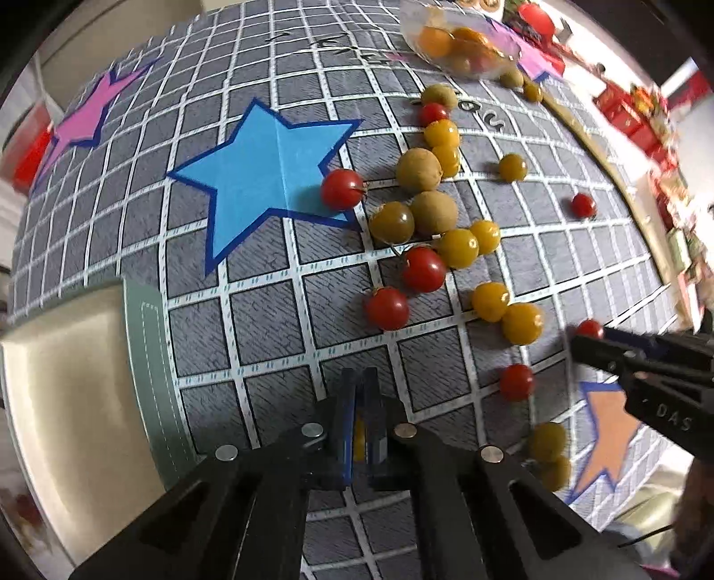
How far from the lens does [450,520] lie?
1.57 inches

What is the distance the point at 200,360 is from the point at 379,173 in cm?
14.3

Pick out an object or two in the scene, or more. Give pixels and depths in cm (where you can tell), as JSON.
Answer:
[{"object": "grey checked tablecloth", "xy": [276, 312], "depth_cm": 13.0}, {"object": "small yellow tomato", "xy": [358, 439]}, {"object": "cream tray", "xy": [68, 401]}, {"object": "pale green mat", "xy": [155, 379], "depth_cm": 10.0}]

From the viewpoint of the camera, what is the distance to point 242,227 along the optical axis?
0.135m

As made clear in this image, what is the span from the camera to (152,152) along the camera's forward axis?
138mm

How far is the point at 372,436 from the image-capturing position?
7.2cm

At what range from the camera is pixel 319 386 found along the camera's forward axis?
0.125m

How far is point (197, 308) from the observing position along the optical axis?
0.125 metres

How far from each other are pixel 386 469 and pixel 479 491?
25mm

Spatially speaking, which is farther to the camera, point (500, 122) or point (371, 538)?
point (500, 122)

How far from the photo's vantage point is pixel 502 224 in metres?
0.151

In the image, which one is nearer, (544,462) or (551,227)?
(544,462)

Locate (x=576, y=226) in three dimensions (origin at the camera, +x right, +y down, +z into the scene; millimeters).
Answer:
(172, -61, 161)

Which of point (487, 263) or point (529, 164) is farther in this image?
point (529, 164)

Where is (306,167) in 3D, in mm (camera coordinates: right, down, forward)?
(-31, -79, 145)

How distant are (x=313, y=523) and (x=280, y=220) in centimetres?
16.5

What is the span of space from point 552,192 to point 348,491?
24.5cm

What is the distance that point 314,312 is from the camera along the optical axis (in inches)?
5.15
